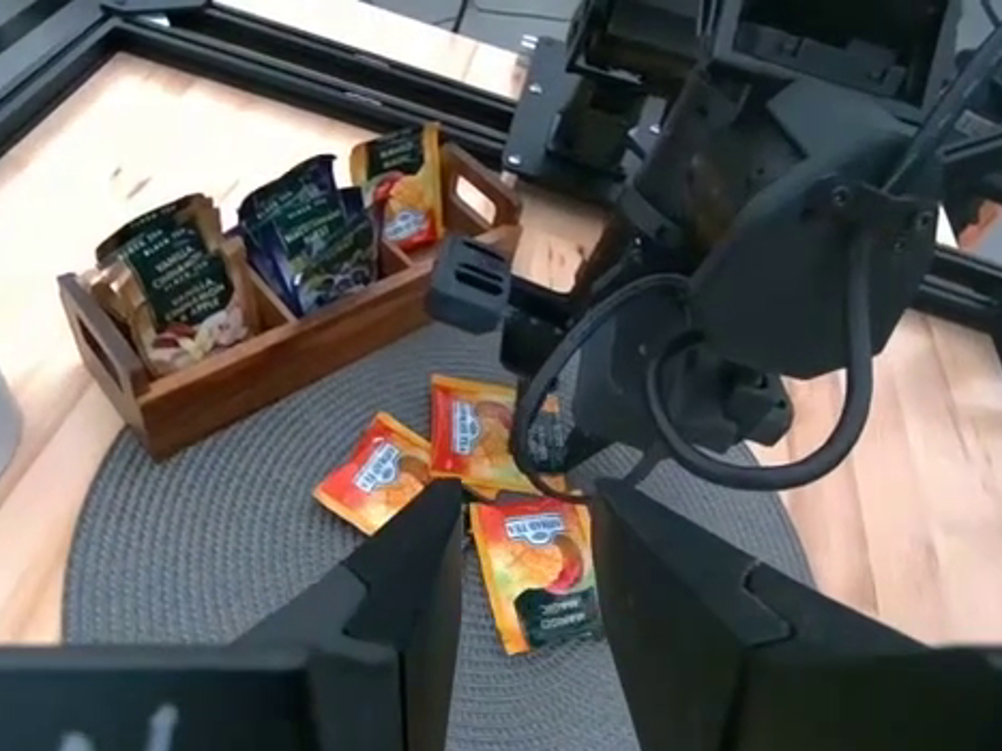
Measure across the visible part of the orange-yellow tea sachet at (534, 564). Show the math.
True size: about 7.2 cm
Edge pixels: (528, 501), (543, 644)
Apparent size = sqrt((543 - 528)^2 + (644 - 501)^2) = 144 px
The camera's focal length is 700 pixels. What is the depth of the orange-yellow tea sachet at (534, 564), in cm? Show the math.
Depth = focal length * true size / apparent size = 700 * 7.2 / 144 = 35.0 cm
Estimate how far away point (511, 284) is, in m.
0.32
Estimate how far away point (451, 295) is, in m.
0.29
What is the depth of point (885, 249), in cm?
19.2
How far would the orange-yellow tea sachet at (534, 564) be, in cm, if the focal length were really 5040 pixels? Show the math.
Depth = focal length * true size / apparent size = 5040 * 7.2 / 144 = 252.0 cm
